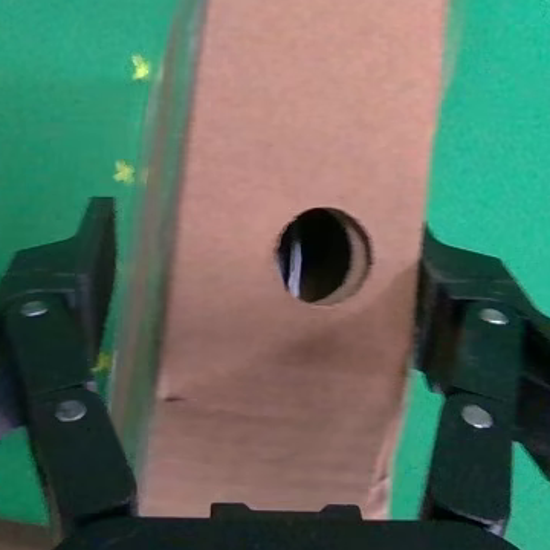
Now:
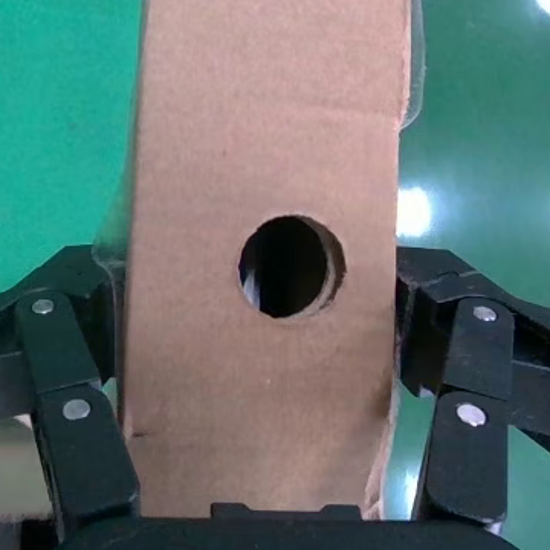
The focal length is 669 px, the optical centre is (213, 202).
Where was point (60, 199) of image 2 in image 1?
hidden
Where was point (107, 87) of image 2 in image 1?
out of view
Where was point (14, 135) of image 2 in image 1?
[472, 195]
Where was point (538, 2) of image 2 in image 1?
out of view
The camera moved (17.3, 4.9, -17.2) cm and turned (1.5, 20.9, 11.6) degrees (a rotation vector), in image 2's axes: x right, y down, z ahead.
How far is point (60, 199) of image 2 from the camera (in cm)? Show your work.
Same point in image 1: hidden, so can't triangulate
Depth ~ 58.2 cm
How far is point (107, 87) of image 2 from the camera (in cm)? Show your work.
Same point in image 1: out of view, so can't triangulate
Depth ~ 61.4 cm
